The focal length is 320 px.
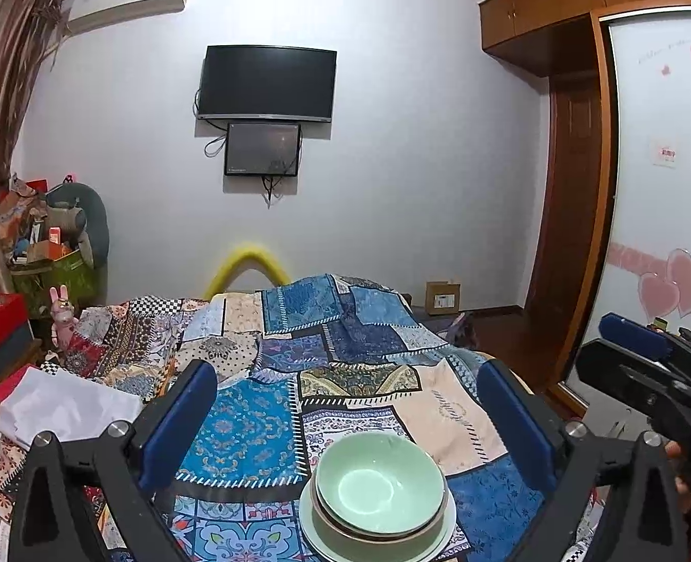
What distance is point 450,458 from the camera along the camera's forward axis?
1.338 feet

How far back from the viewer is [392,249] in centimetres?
191.7

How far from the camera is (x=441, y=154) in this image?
1.80 meters

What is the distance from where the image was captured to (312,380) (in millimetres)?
569

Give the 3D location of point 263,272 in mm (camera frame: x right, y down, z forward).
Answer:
(-463, -47, 1746)

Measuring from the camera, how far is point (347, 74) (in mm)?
1508

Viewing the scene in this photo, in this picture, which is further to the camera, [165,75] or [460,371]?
[165,75]

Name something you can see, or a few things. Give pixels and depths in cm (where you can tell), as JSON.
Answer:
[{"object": "pale green ceramic bowl", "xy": [380, 485], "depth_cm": 32.5}, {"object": "patchwork-quilted bed", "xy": [244, 428], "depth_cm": 45.8}, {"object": "pale green round plate", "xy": [347, 551]}]

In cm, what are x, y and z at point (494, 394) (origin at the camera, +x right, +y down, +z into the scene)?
(5.7, 4.4, 10.6)

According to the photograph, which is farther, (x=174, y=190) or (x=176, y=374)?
(x=174, y=190)

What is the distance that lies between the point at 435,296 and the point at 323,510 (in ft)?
5.26

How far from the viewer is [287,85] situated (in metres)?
1.40

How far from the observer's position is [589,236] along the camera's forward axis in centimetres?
164.6

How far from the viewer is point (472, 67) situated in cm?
165.5

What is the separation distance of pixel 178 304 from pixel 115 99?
1.30 m

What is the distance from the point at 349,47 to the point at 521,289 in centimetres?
220.3

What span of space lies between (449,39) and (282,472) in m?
2.34

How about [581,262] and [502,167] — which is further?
[502,167]
